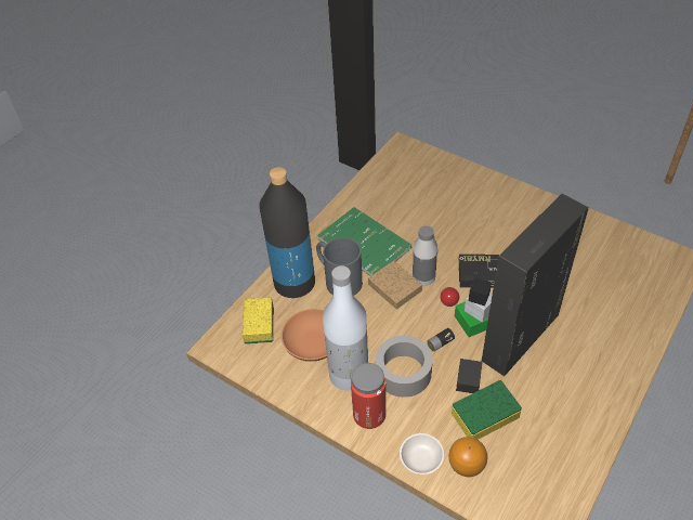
How do the box at (x=532, y=283) and the battery at (x=441, y=339) compare, which is closer to the camera?
a: the box
b: the battery
a
What distance separates the point at (x=310, y=247) from the camera?
a: 2 feet
b: 3 feet
c: 7 feet
d: 5 feet
d
Estimate the camera's range to the bowl at (x=421, y=454).
a: 2 feet
b: 17 feet
c: 9 feet
d: 4 feet
d
